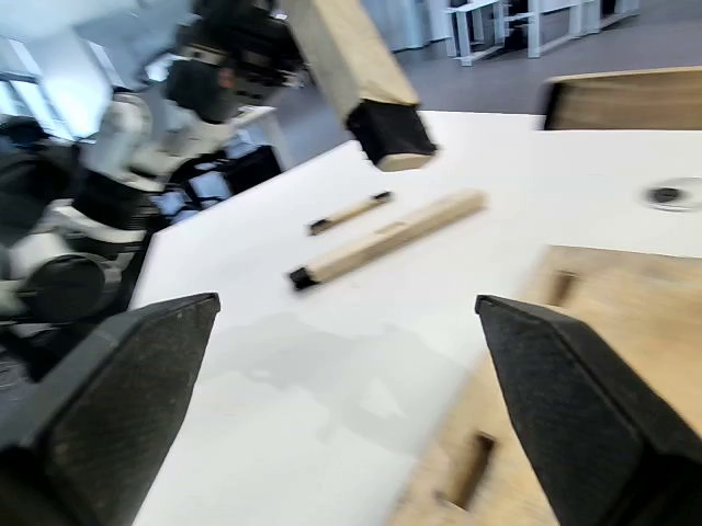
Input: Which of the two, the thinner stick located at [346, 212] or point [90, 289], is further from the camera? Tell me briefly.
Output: The thinner stick located at [346, 212] is the farther one.
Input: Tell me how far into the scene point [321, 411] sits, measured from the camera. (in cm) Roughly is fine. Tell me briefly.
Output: 24 cm from the camera.
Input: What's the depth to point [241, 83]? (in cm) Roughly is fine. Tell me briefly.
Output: 25 cm.
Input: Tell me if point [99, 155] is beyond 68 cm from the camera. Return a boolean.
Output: false
